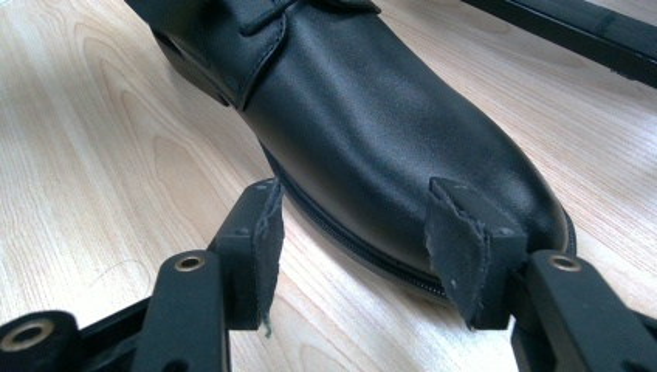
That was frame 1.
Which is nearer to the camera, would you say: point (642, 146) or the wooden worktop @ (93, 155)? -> Point (642, 146).
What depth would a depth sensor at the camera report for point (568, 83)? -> Approximately 196 mm.
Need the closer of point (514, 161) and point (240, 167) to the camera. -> Point (514, 161).
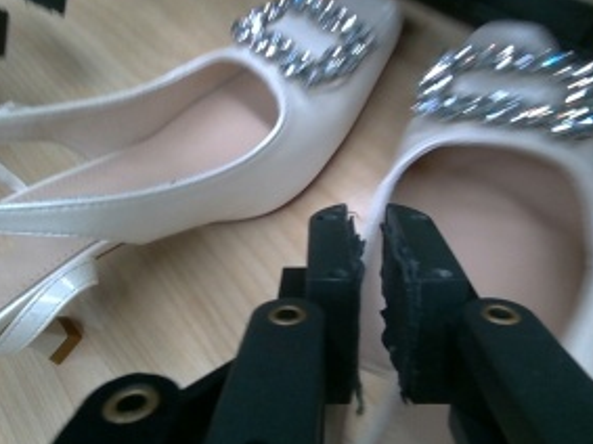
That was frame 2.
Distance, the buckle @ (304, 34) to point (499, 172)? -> Approximately 92 mm.
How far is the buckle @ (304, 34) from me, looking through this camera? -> Approximately 180 mm.
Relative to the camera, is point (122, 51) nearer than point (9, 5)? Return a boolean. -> True
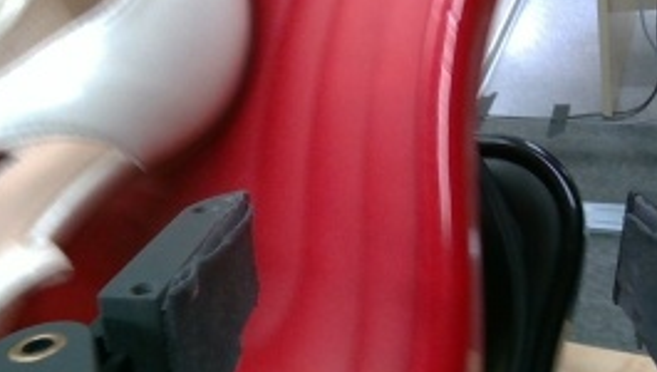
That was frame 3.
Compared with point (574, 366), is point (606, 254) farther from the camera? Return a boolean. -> True
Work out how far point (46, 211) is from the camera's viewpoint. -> Approximately 148 mm.
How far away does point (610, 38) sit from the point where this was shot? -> Approximately 1375 mm.
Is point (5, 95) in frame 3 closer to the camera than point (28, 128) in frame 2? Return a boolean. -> True
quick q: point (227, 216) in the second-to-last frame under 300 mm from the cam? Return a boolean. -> True
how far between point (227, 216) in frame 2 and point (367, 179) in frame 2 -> Approximately 60 mm.
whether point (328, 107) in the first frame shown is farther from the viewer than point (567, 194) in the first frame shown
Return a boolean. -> False
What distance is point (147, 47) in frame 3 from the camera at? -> Approximately 153 mm.
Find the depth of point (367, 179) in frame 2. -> Approximately 192 mm.
